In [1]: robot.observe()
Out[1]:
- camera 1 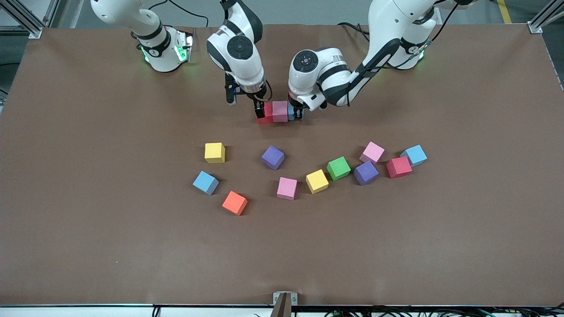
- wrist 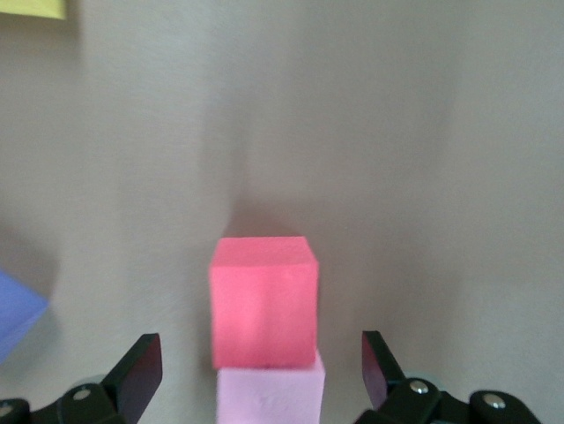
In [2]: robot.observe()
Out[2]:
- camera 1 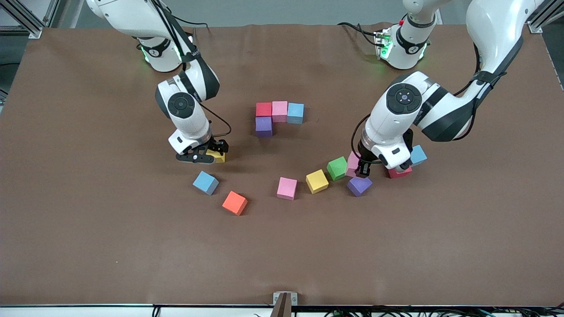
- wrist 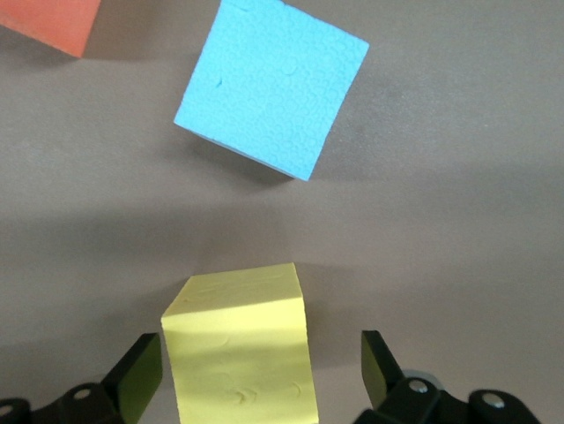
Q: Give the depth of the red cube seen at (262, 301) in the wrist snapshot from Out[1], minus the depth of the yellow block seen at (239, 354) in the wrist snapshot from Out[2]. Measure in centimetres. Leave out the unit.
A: 4.6
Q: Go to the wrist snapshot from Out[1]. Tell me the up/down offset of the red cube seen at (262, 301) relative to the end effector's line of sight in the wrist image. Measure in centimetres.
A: up 0.9
